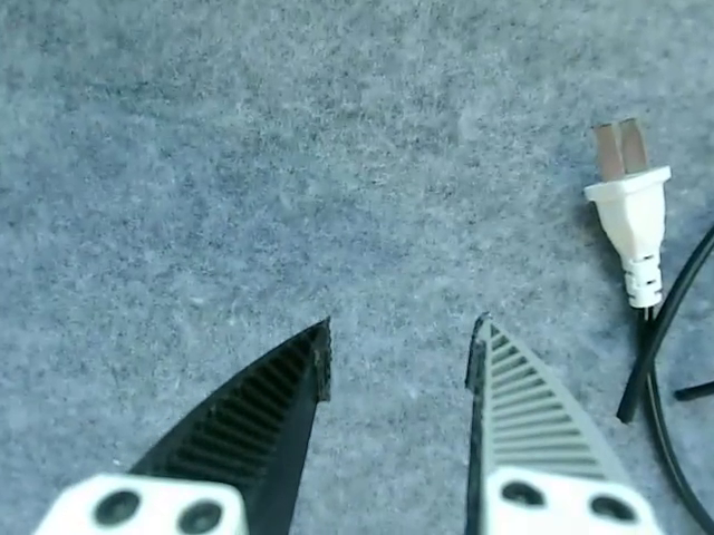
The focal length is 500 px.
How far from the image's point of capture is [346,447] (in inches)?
6.28

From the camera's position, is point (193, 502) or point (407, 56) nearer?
point (193, 502)

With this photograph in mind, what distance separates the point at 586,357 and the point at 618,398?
0.016 metres

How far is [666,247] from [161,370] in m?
0.162

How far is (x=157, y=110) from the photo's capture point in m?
0.164

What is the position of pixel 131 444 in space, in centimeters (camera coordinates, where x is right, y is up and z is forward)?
(-7.3, -5.7, 16.4)

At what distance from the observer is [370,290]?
0.521 ft

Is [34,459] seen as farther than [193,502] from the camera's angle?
Yes

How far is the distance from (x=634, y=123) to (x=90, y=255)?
172mm

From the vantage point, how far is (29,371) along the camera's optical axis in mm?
167

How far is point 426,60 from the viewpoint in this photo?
15.8cm

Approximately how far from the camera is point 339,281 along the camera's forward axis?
0.159 m

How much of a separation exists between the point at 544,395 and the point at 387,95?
0.103 m

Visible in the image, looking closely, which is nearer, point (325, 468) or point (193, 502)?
point (193, 502)

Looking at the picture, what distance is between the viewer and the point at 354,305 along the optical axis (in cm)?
15.9

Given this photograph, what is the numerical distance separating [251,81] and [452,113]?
0.212 ft

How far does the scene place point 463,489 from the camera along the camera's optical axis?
0.158 m

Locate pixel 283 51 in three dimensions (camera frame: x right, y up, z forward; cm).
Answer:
(-2.3, 6.9, 16.1)

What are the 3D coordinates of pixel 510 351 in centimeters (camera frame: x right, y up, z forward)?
(3.5, -1.8, 11.3)

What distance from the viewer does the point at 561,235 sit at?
6.12 inches
